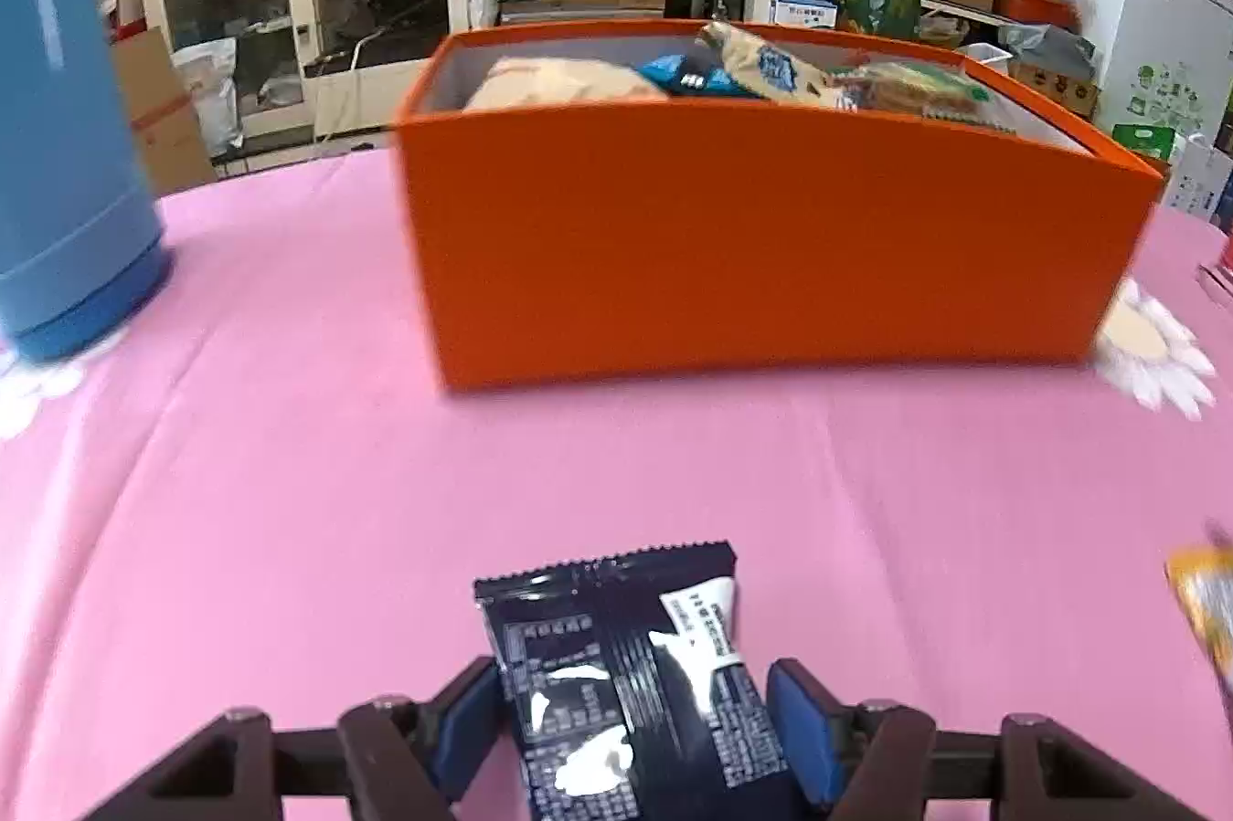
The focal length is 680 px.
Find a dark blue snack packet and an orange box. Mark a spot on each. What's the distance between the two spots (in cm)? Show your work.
Dark blue snack packet: pixel (630, 688), depth ≈ 13.7 cm
Orange box: pixel (767, 258), depth ≈ 20.7 cm
Offset across the image ≈ 12.5 cm
Depth offset = 20.7 − 13.7 = 7.0 cm
Straight-line distance = √(offset across the image² + depth offset²) = √(12.5² + 7.0²) = 14.3 cm
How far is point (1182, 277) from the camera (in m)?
0.358
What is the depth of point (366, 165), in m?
0.390
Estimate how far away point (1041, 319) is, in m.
0.238
